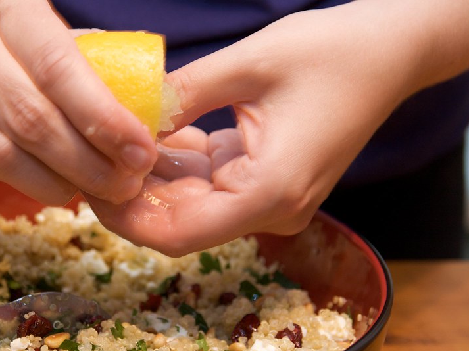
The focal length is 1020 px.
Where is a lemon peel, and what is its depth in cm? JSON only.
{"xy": [134, 74], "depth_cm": 48.6}
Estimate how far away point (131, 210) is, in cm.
53.0
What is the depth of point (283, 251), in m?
0.641
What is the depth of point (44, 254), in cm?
64.5
